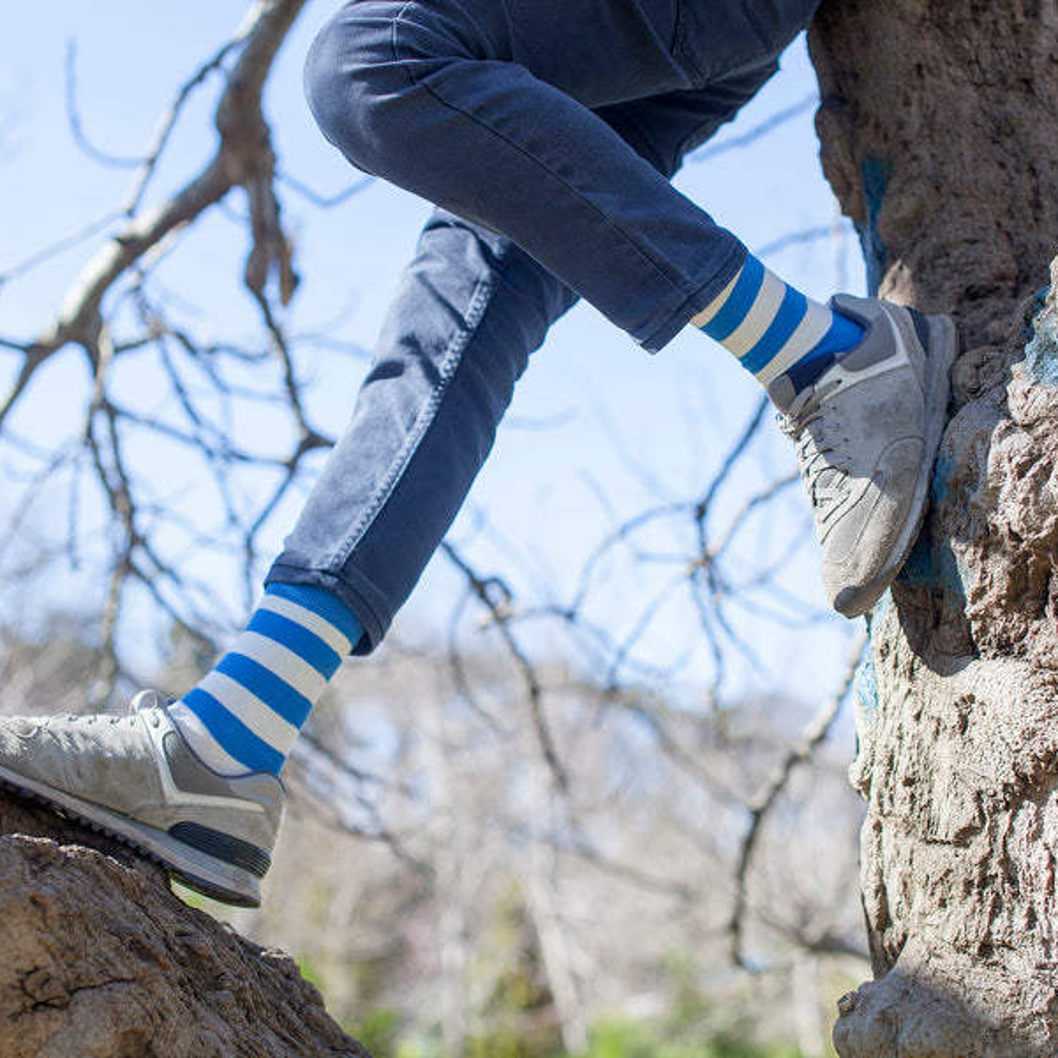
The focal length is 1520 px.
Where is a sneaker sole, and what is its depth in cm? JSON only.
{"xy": [120, 831], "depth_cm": 110.6}
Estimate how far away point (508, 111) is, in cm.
109.1
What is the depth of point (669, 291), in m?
1.112
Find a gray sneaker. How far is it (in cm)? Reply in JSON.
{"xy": [129, 787], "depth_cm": 109.9}
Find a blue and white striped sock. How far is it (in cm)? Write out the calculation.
Location: (267, 681)
Edges: (205, 762), (334, 596)
Span in pixels = √((334 - 205)² + (762 - 596)²) = 210 px
Actual span ≈ 16.0 cm
Depth = focal length · actual span / span in pixels = 1520 · 16.0 / 210 = 115.8 cm
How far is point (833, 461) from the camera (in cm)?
114.0
